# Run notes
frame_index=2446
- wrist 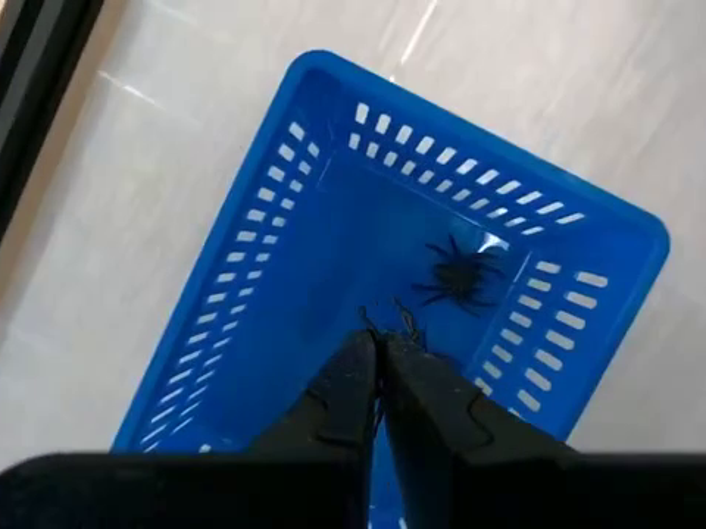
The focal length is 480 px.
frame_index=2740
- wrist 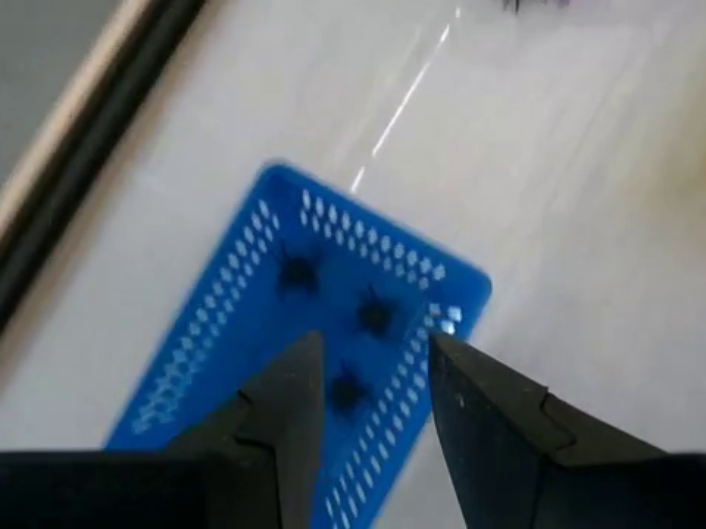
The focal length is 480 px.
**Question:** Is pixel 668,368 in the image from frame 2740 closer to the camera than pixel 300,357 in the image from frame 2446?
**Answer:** No.

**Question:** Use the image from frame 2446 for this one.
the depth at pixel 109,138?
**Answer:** 18.4 cm.

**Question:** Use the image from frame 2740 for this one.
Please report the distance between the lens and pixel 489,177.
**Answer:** 27.1 cm.

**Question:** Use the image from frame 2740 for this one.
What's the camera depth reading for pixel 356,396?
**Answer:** 25.1 cm.

